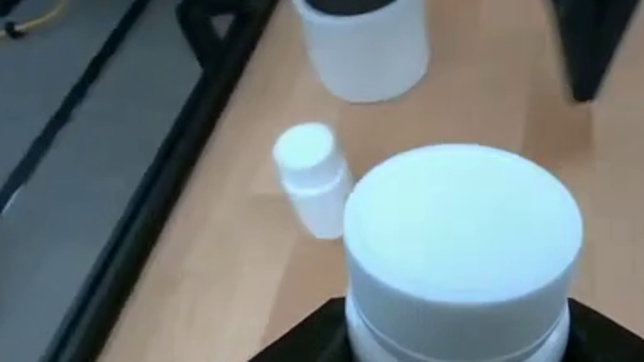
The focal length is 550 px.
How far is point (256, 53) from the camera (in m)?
0.479
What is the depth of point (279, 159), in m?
0.307
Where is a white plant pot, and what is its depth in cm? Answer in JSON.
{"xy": [369, 51], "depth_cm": 38.3}
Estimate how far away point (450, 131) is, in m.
0.395
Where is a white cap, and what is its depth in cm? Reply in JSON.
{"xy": [462, 217], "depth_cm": 8.1}
